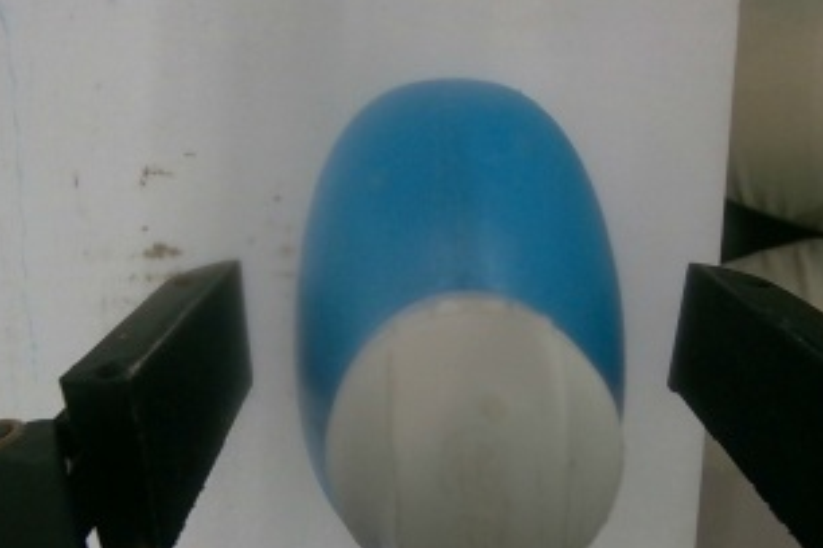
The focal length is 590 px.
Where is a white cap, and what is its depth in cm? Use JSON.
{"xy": [472, 444], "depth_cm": 5.7}
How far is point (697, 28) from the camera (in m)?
0.234
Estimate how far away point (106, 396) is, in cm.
6.8
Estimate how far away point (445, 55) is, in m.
0.238
